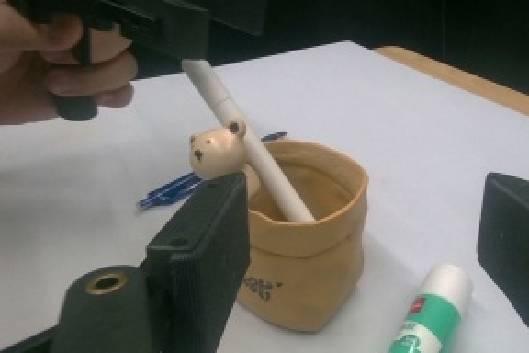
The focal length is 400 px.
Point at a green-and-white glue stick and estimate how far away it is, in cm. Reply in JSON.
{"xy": [419, 331], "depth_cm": 18.6}
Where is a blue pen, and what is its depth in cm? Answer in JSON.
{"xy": [171, 186], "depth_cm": 30.8}
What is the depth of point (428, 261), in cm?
25.5
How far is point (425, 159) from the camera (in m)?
0.360
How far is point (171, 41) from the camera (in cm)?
17.3
